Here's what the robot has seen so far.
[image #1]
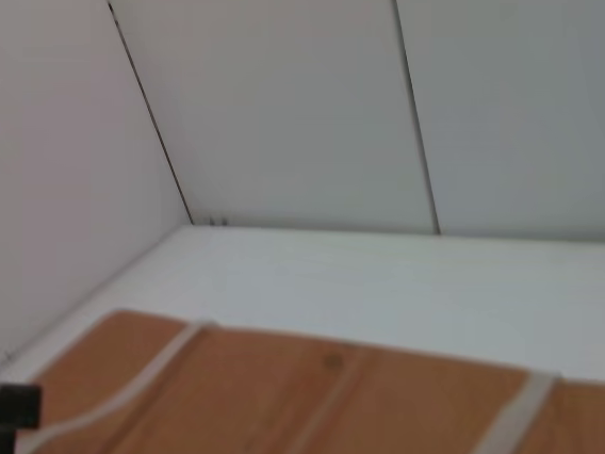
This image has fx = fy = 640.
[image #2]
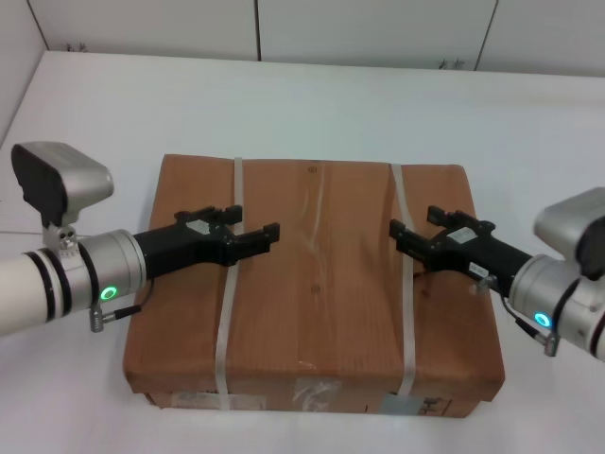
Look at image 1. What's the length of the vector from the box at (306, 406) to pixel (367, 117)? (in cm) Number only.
32.4
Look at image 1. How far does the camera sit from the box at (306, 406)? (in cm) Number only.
54.4
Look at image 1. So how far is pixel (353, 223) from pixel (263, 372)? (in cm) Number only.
25.8
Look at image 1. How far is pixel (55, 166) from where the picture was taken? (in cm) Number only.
78.5
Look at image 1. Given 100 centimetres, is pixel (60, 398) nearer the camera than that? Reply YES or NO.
YES.
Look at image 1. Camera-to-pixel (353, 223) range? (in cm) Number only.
79.5
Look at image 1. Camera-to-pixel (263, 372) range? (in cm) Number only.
60.3
